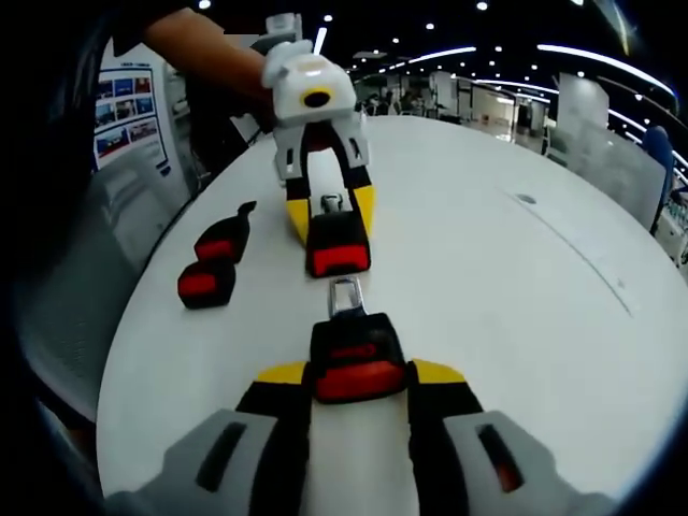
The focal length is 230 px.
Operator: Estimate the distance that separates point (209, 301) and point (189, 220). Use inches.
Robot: roughly 9.9 in
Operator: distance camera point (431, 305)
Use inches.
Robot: roughly 6.3 in
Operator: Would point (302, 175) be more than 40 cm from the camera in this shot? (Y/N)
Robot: N
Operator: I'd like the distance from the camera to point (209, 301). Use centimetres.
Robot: roughly 15.8 cm
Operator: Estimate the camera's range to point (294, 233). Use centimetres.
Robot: roughly 24.7 cm
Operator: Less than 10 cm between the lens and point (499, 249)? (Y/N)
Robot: N
